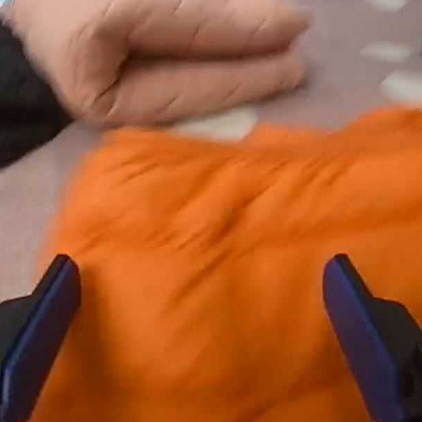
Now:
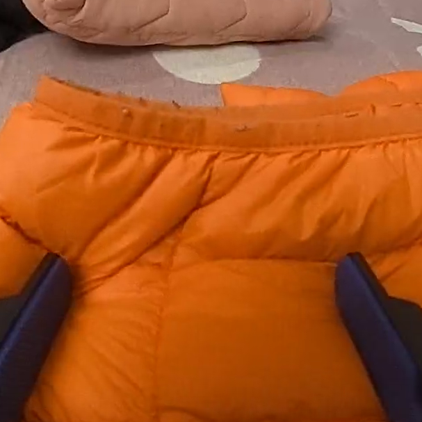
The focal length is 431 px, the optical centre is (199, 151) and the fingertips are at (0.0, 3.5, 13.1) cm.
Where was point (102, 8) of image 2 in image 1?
[129, 101]
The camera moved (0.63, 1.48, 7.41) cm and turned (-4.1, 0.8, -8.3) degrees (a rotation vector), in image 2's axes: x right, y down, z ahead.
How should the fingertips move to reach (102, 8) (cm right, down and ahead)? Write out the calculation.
Match in image 1: (129, 101)
Lens distortion: too large to triangulate
Depth by eye ~ 22.2 cm
Right of the camera ~ -5.3 cm
Down from the camera ~ -7.8 cm
From the fingertips = (right, down, depth) - fingertips = (-5.3, -7.8, 22.2) - (0.0, 3.5, 13.1) = (-5.3, -11.3, 9.1) cm
Would the fingertips close on that exact spot? no
